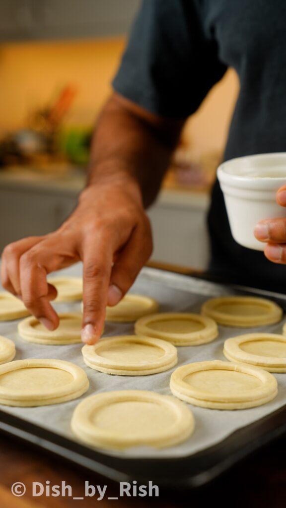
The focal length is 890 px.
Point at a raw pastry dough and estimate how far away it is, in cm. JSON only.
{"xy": [132, 420], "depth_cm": 62.4}
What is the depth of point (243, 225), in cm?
70.0
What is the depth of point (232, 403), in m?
0.643
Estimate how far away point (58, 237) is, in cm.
77.0
